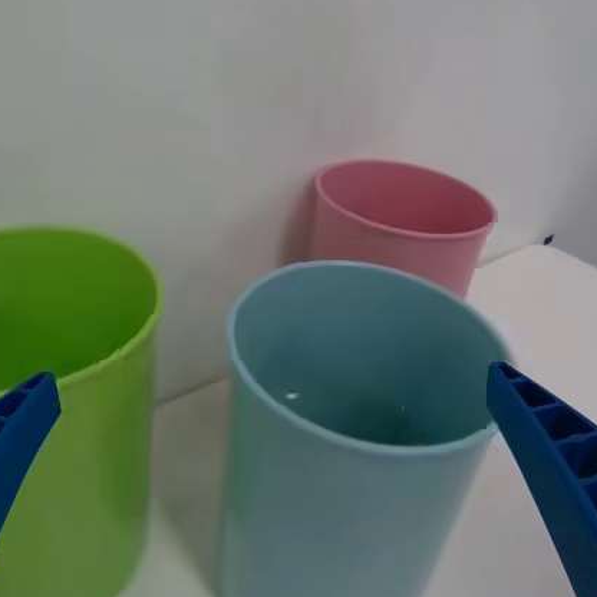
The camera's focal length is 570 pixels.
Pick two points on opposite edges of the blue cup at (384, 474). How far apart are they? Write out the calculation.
Actual size ≈ 13.4 cm
Endpoints: (226, 466), (472, 479)
Apparent size = √((472 - 226)² + (479 - 466)²) = 246 px
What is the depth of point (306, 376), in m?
0.420
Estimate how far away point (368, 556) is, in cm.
29.2
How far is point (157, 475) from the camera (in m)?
0.486
